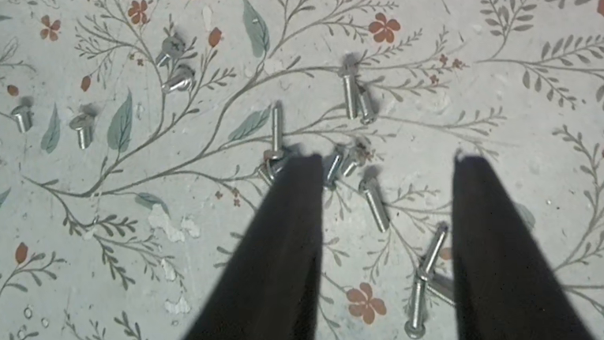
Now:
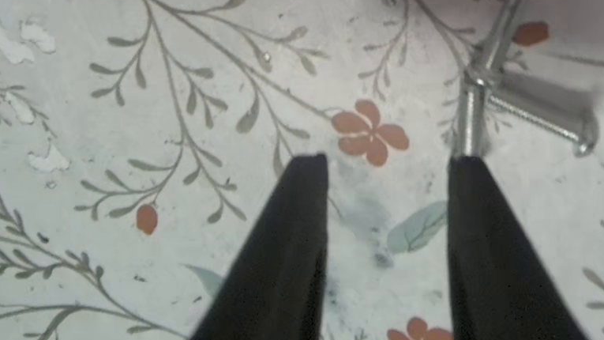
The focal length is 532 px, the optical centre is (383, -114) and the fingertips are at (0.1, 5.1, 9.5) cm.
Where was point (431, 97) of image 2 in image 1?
[399, 284]
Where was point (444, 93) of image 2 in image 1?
[406, 282]
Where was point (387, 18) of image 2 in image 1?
[380, 237]
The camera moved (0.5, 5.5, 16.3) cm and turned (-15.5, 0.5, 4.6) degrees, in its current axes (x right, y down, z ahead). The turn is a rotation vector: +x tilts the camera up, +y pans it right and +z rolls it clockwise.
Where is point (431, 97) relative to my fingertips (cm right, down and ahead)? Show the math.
Same point in image 1: (399, 284)
Lens distortion: small, but non-square pixels can throw off triangulation
Depth by eye ≈ 13.0 cm
Right of the camera ≈ 1.2 cm
Down from the camera ≈ 4.8 cm
Offset = (right, down, depth) − fingertips = (1.2, 4.8, 13.0) − (0.1, 5.1, 9.5) = (1.1, -0.3, 3.5) cm
Is that point where the fingertips would close? no
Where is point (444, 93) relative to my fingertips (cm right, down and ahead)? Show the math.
Same point in image 1: (406, 282)
Lens distortion: small, but non-square pixels can throw off triangulation
Depth by eye ≈ 12.9 cm
Right of the camera ≈ 1.5 cm
Down from the camera ≈ 4.7 cm
Offset = (right, down, depth) − fingertips = (1.5, 4.7, 12.9) − (0.1, 5.1, 9.5) = (1.4, -0.4, 3.4) cm
Is that point where the fingertips would close? no
